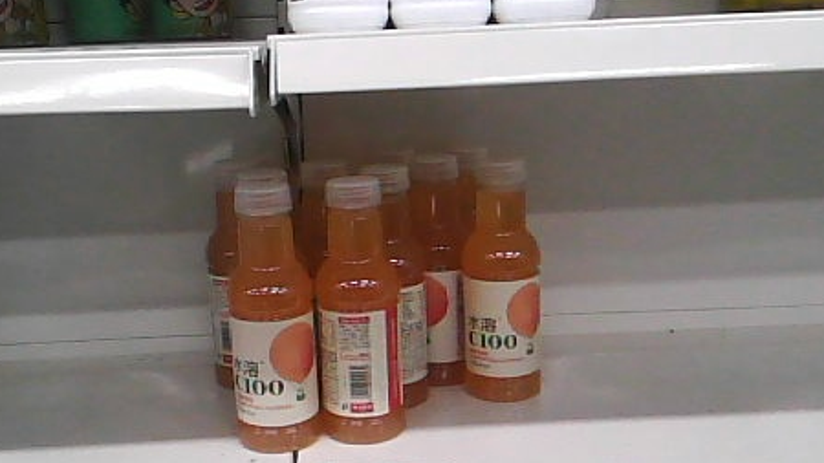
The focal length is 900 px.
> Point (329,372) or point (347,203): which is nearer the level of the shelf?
Point (329,372) is lower.
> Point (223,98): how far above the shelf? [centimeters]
It's 26.9 cm up.
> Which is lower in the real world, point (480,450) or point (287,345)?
It's point (480,450).
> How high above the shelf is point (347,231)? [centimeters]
Its height is 16.1 cm.
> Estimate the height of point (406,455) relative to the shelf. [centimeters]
Its height is 0.0 cm.
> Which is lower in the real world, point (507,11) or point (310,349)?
Point (310,349) is lower.
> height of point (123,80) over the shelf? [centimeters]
Its height is 28.0 cm.
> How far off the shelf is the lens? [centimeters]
It's 31.2 cm up.
